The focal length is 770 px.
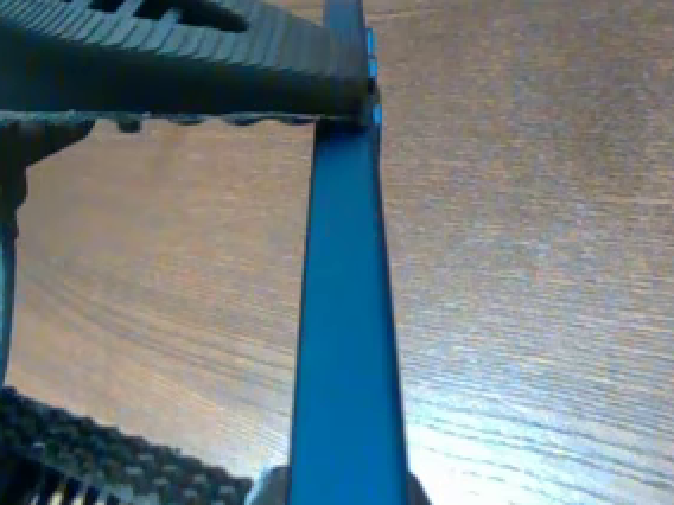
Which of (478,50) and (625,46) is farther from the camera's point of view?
(478,50)

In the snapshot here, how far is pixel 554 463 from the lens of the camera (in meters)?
0.241

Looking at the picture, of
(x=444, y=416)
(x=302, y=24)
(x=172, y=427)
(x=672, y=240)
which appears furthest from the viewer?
(x=172, y=427)

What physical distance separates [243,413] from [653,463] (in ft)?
0.671

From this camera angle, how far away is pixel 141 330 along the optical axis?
444mm

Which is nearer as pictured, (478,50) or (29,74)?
(29,74)

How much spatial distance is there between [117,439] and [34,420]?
19mm

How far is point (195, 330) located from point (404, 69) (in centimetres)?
18.6

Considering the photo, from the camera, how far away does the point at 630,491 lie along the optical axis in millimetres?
221

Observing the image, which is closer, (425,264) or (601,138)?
(601,138)

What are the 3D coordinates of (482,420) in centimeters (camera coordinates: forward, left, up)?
(26.1, -5.0, -5.7)

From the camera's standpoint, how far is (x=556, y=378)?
23.9cm

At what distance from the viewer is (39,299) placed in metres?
0.562

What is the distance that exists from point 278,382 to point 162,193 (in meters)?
0.133

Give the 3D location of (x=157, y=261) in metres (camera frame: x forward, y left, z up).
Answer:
(0.425, 0.098, -0.005)

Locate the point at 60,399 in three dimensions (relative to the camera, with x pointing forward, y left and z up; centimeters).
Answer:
(53.9, 19.0, -10.1)

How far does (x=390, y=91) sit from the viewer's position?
28.6 cm

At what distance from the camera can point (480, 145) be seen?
25.5cm

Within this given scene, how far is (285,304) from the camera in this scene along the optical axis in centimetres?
34.1

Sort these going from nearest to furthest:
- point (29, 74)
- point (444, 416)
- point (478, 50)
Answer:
1. point (29, 74)
2. point (478, 50)
3. point (444, 416)

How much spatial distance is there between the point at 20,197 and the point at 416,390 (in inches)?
6.16

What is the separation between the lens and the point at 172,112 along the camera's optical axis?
0.085 m

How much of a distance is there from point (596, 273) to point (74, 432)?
0.149 metres
